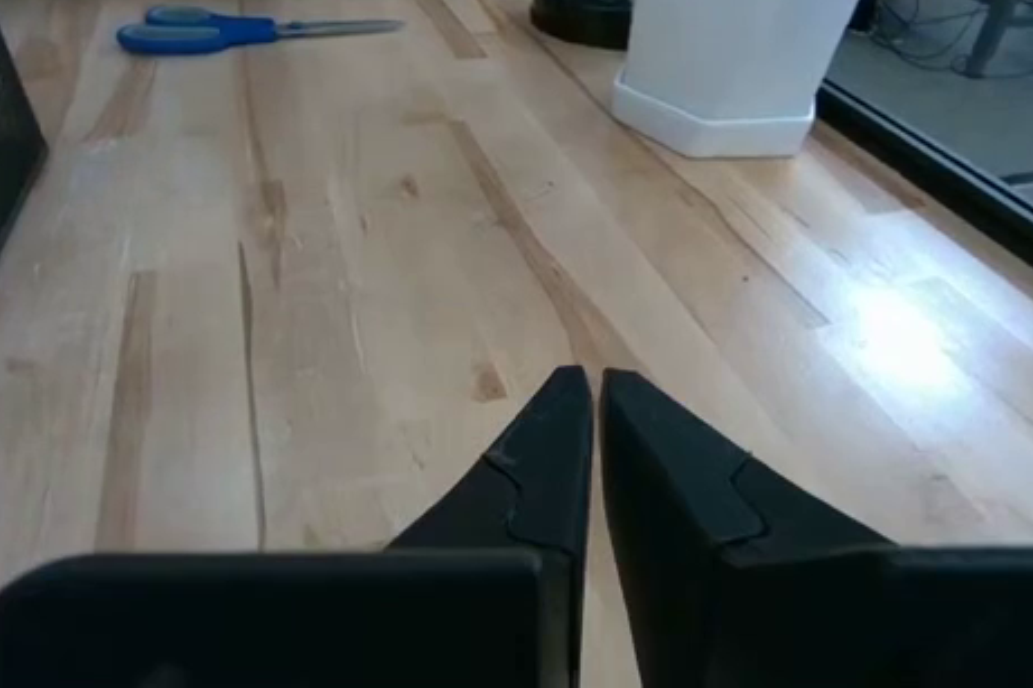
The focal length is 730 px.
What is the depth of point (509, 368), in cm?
27.1
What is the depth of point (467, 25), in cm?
57.1
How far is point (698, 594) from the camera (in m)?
0.06
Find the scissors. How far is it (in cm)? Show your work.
Pixel: (180, 30)
Endpoints: (119, 30), (393, 30)
Size in pixels = 393 - 119 = 274 px
Real size ≈ 18.5 cm
Depth = focal length · real size / size in pixels = 730 · 18.5 / 274 = 49.3 cm
